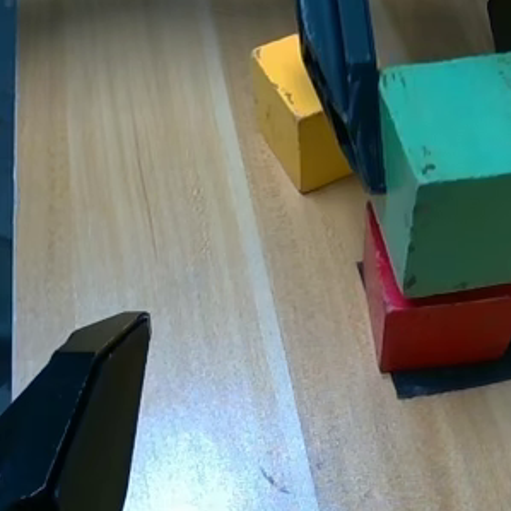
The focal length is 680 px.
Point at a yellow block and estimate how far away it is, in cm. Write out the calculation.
Pixel: (296, 127)
Edges: (264, 47), (319, 187)
Size in the image = √((319 − 264)² + (187 − 47)²) = 150 px
Actual size ≈ 5.5 cm
Distance from the camera = focal length × actual size ÷ size in the image = 680 × 5.5 ÷ 150 = 24.9 cm
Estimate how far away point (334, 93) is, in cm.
17.0
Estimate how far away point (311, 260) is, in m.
0.241
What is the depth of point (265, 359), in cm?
22.3
